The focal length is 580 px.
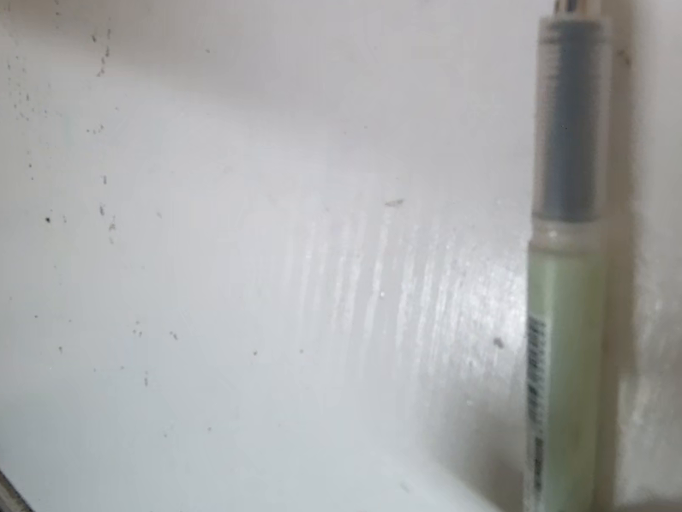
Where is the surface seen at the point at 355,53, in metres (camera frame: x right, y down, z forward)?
(0.004, -0.035, 0.106)

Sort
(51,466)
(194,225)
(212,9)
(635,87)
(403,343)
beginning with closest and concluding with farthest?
(635,87) → (403,343) → (212,9) → (194,225) → (51,466)

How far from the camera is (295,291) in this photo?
0.133 metres

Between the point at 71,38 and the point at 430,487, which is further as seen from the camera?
the point at 71,38

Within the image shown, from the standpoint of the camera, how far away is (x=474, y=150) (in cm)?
9.3

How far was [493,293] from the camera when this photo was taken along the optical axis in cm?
9.6

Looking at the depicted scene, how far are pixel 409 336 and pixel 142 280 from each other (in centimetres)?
9.6

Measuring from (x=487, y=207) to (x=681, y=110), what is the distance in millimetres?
34

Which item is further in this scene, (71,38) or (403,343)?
(71,38)

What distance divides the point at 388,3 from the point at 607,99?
43 millimetres

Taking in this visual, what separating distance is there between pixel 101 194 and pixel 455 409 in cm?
12.6

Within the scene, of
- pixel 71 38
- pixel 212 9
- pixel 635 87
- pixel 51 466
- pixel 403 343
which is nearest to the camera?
pixel 635 87

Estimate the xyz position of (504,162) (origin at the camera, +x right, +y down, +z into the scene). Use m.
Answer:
(0.027, -0.014, 0.089)

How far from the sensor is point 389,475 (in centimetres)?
12.5

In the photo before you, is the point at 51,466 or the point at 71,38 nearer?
the point at 71,38

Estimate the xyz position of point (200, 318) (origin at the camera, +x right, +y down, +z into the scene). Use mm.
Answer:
(-34, 15, 163)

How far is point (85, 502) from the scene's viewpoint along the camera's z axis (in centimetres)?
24.9

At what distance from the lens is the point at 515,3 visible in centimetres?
8.2

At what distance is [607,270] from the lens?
0.081 m

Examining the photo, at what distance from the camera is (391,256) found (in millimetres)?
111

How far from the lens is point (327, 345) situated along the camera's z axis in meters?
0.130

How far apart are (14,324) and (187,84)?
15.6cm
